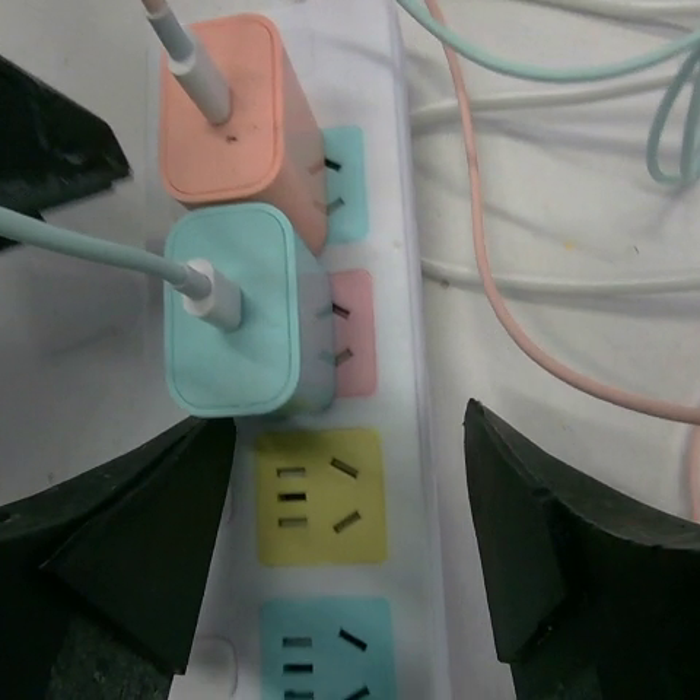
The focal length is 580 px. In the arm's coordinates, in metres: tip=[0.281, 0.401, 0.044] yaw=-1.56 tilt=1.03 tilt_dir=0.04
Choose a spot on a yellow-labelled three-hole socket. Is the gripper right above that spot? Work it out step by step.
Yellow-labelled three-hole socket: at (318, 480)
Spot straight below the gripper: (347, 418)
Offset right in the picture ~ -0.007 m
Offset up in the picture ~ -0.016 m
Picture right, in the arm's axes = (cos(yaw), sin(yaw)) = (cos(-1.56), sin(-1.56)) = (0.011, -1.000)
Picture up, in the arm's axes = (-sin(yaw), cos(yaw)) = (1.000, 0.011)
Move = offset right * picture right + offset up * picture up = -0.007 * (0.011, -1.000) + (-0.016) * (1.000, 0.011) = (-0.016, 0.007) m
Goal = tip + move = (0.281, 0.401) + (-0.016, 0.007) = (0.265, 0.408) m
Length of the move = sqrt((-0.016)**2 + 0.007**2) = 0.017 m
Lined up (within 0.02 m)? 0.017 < 0.02, so yes
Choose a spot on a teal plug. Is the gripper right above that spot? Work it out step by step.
Teal plug: at (273, 365)
Spot straight below the gripper: (347, 418)
Offset right in the picture ~ -0.010 m
Offset up in the picture ~ 0.008 m
Picture right, in the arm's axes = (cos(yaw), sin(yaw)) = (cos(-1.56), sin(-1.56)) = (0.011, -1.000)
Picture up, in the arm's axes = (-sin(yaw), cos(yaw)) = (1.000, 0.011)
Move = offset right * picture right + offset up * picture up = -0.010 * (0.011, -1.000) + 0.008 * (1.000, 0.011) = (0.008, 0.010) m
Goal = tip + move = (0.281, 0.401) + (0.008, 0.010) = (0.289, 0.411) m
Length of the move = sqrt(0.008**2 + 0.010**2) = 0.013 m
Lined up (within 0.02 m)? 0.013 < 0.02, so yes
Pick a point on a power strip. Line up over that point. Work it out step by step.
Power strip: at (324, 597)
Spot straight below the gripper: (347, 418)
Offset right in the picture ~ -0.005 m
Offset up in the picture ~ -0.045 m
Picture right, in the arm's axes = (cos(yaw), sin(yaw)) = (cos(-1.56), sin(-1.56)) = (0.011, -1.000)
Picture up, in the arm's axes = (-sin(yaw), cos(yaw)) = (1.000, 0.011)
Move = offset right * picture right + offset up * picture up = -0.005 * (0.011, -1.000) + (-0.045) * (1.000, 0.011) = (-0.045, 0.005) m
Goal = tip + move = (0.281, 0.401) + (-0.045, 0.005) = (0.236, 0.406) m
Length of the move = sqrt((-0.045)**2 + 0.005**2) = 0.045 m
Lined up before moving (within 0.02 m)? 0.045 >= 0.02, so no
